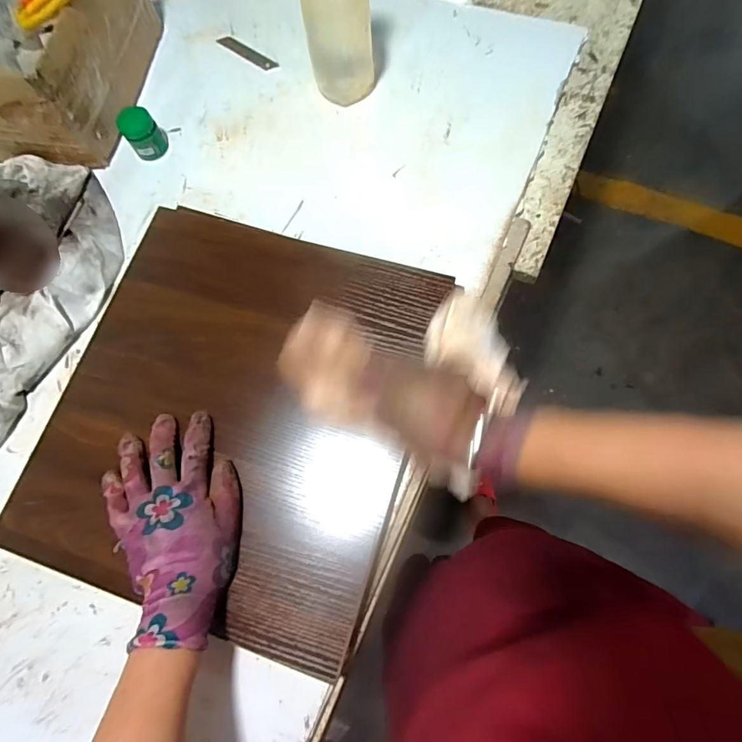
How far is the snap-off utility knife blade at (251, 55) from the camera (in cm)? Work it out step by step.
Endpoints: (220, 38), (274, 68)
Physical size ≈ 8.4 cm
Size in the image = √((274 − 220)² + (68 − 38)²) = 62 px
Focal length ≈ 440 px
Depth = focal length × physical size ÷ size in the image = 440 × 8.4 ÷ 62 = 59.6 cm
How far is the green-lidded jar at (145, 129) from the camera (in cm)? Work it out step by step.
Endpoints: (122, 109), (162, 157)
Physical size ≈ 7.5 cm
Size in the image = √((162 − 122)² + (157 − 109)²) = 62 px
Depth = focal length × physical size ÷ size in the image = 440 × 7.5 ÷ 62 = 53.2 cm
